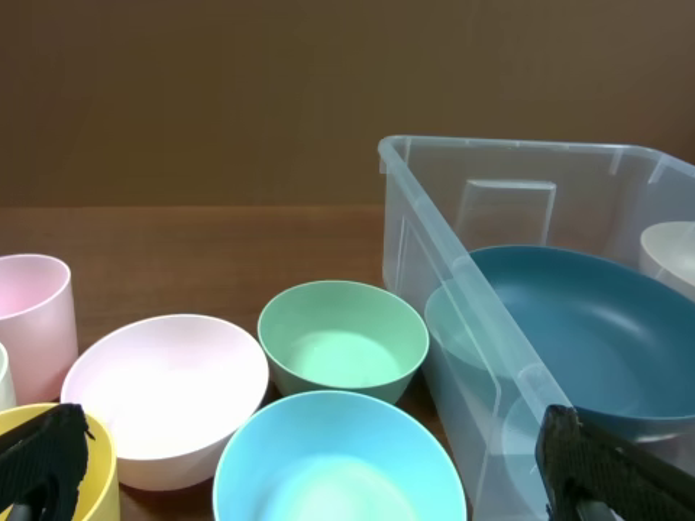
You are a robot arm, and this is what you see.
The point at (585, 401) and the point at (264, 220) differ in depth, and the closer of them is the point at (585, 401).
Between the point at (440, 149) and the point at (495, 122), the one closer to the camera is the point at (440, 149).
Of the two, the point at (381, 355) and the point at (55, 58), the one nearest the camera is the point at (381, 355).
